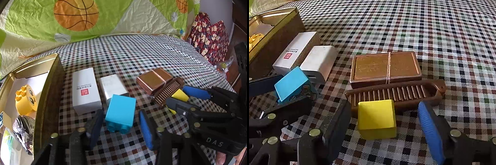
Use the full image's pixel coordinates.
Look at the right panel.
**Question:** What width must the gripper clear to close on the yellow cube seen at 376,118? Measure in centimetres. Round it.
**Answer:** approximately 3 cm

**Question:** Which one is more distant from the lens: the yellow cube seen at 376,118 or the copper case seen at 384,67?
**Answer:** the copper case

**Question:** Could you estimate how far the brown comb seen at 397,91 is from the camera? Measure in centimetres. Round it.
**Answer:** approximately 14 cm

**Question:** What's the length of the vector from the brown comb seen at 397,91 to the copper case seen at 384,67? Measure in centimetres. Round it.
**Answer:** approximately 3 cm

